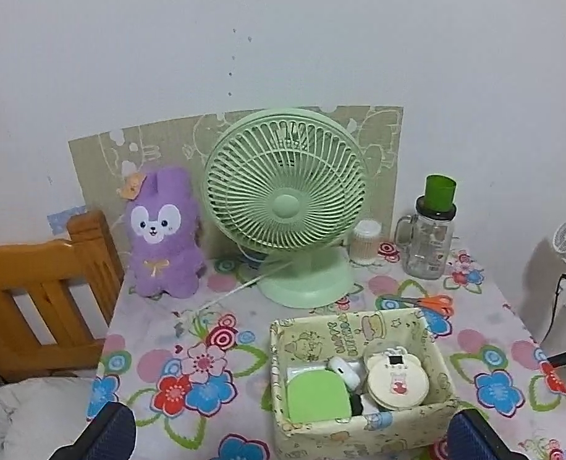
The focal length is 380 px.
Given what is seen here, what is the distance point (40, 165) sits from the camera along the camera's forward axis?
1.978ft

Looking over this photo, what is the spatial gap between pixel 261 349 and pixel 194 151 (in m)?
0.355

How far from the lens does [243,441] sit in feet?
1.356

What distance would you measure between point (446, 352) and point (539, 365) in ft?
0.550

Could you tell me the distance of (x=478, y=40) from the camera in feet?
1.929

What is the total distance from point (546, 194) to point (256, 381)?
814mm

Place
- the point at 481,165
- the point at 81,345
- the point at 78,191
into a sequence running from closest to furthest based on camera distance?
the point at 78,191 < the point at 481,165 < the point at 81,345

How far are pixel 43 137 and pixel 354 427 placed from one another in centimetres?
67.5

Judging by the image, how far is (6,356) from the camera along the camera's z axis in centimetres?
77.1

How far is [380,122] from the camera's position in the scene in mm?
664

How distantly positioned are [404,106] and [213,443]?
631mm

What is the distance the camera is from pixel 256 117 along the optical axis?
0.437m

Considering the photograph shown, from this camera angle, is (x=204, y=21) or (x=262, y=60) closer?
(x=204, y=21)

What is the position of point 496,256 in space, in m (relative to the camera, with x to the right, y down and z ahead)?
(0.544, 0.050, 0.861)

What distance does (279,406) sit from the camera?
1.159 feet

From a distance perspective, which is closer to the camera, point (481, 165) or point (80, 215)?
point (80, 215)

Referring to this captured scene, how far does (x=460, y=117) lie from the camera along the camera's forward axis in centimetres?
66.9

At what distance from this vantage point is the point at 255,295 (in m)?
0.655

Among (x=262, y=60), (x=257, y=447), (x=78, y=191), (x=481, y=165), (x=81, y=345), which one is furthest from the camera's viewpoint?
(x=81, y=345)

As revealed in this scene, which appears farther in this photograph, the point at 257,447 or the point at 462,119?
the point at 462,119

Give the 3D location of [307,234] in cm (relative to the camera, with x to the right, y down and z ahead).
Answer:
(3.2, 0.5, 50.6)

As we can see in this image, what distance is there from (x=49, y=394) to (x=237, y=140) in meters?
0.535

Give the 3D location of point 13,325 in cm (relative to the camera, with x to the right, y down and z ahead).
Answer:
(-66.0, 20.0, 73.4)
